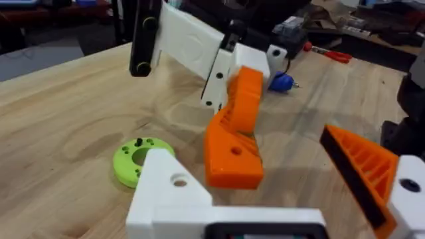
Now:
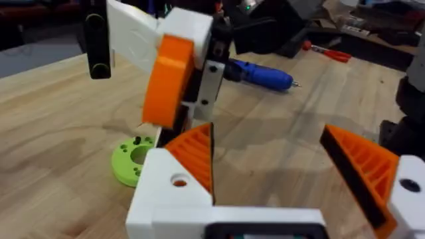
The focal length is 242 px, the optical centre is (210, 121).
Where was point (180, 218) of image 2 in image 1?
on the gripper
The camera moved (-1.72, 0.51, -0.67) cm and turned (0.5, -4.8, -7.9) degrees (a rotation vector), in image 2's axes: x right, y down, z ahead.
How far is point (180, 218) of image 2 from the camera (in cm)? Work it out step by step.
Same point in image 1: it moves with the camera, so can't triangulate
Depth by eye ≈ 10.9 cm
